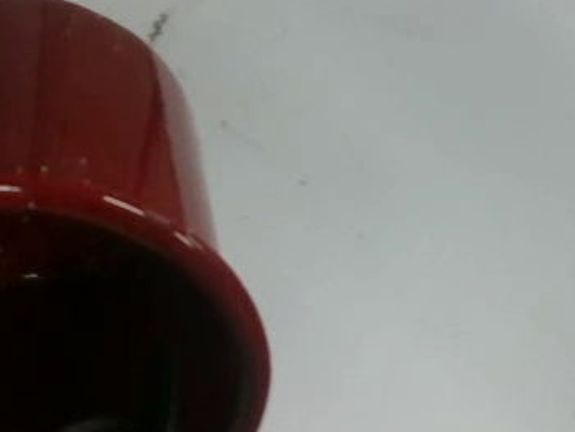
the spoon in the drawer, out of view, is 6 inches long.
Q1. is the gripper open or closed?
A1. can't tell, since no gripper fingers are clearly visible in the photo.

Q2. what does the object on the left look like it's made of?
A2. glazed ceramic, by the look of it

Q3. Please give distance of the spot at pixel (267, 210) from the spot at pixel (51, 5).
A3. 28.2 cm

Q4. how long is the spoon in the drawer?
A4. it's 6 inches long.

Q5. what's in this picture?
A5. a shiny red mug-like container with a dark inside is partly in view on a whitish, slightly marked surface.

